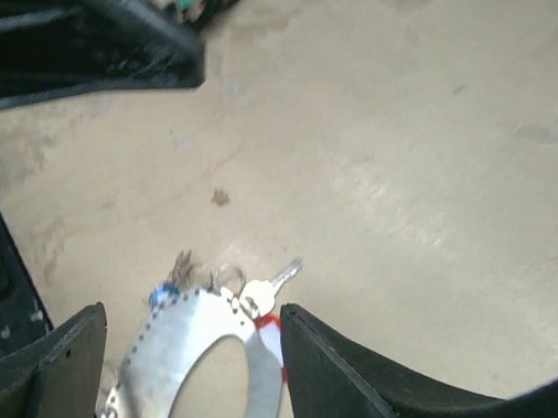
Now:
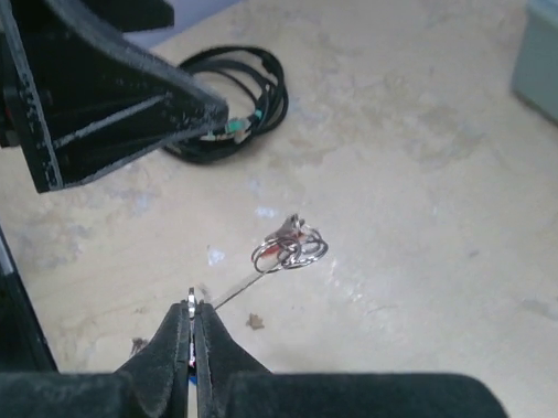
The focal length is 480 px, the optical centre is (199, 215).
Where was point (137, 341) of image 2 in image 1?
[104, 235]
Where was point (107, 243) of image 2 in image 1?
[71, 147]
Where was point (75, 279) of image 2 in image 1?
[42, 187]
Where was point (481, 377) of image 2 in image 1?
[469, 216]
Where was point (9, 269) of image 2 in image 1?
out of view
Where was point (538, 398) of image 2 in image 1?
[536, 228]
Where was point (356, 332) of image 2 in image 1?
[328, 191]
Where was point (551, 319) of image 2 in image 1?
[552, 142]
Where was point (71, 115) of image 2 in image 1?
moved
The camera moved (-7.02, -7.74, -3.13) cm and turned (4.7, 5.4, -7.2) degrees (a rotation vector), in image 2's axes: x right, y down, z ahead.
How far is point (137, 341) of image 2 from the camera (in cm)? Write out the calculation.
Same point in image 1: (104, 235)
Lens distortion: small
With the camera's turn undone = (104, 235) rotated by (-4.7, -5.4, 7.2) degrees = (51, 260)
Parallax in x = 51 - 137 = -86 px
Pixels from centre = 51 - 199 = -148 px
Depth = (focal length × move right - pixels from centre × move ahead) / parallax = (480 × (-7.02) - (-148) × (-3.13)) / (-86) = (-3369.6 - 463.24) / (-86) = -3832.84 / (-86) = 44.6 cm
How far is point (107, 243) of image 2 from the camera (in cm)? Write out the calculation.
Same point in image 1: (71, 147)
Lens distortion: small
With the camera's turn undone = (71, 147) rotated by (-4.7, -5.4, 7.2) degrees = (30, 167)
Parallax in x = 30 - 107 = -77 px
Pixels from centre = 30 - 199 = -169 px
Depth = (focal length × move right - pixels from centre × move ahead) / parallax = (480 × (-7.02) - (-169) × (-3.13)) / (-77) = (-3369.6 - 528.97) / (-77) = -3898.57 / (-77) = 50.6 cm
